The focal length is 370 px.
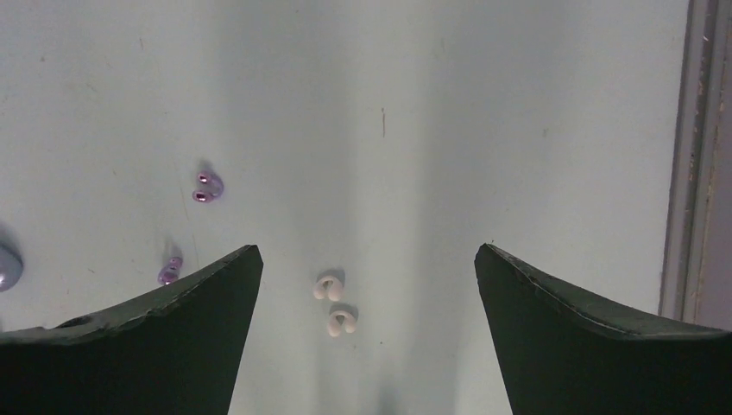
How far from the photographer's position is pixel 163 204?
363 mm

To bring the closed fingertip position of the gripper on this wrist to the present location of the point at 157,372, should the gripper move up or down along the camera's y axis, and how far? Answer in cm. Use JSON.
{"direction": "down", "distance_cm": 1.7}

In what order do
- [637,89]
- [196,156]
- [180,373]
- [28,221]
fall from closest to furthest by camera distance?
[180,373] < [637,89] < [196,156] < [28,221]

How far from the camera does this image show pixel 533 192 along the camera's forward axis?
32.3cm

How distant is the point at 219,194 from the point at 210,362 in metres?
0.276

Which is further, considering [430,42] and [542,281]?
[430,42]

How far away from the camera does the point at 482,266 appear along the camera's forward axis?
14.3 centimetres

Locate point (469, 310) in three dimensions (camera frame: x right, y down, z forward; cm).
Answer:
(9.3, 9.4, 34.3)

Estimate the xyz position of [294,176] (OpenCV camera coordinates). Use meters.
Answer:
(-0.069, -0.030, 0.345)

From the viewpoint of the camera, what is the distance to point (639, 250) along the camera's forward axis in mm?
319

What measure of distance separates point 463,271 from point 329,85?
207mm

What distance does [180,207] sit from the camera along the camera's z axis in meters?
0.362

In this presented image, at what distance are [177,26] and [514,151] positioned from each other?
1.068ft

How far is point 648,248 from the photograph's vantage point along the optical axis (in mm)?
318

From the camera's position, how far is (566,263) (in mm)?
328

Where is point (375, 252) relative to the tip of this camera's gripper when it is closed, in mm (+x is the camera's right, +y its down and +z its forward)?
(7, 23, 196)

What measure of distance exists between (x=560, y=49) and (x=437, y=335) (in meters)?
0.272

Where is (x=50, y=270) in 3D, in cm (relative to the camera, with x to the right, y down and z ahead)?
(-33.5, 6.4, 38.7)

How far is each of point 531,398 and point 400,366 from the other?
277 millimetres

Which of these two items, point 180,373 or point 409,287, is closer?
point 180,373

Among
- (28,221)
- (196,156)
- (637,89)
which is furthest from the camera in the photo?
(28,221)

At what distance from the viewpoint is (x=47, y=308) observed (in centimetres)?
39.3

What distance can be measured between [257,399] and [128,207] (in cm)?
23.5

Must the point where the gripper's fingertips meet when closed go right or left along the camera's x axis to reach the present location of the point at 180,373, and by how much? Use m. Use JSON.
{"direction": "left", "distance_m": 0.044}

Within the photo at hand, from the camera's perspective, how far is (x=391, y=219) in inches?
13.40

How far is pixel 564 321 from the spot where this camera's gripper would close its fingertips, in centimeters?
8.0

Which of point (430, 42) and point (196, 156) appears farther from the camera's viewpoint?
point (196, 156)
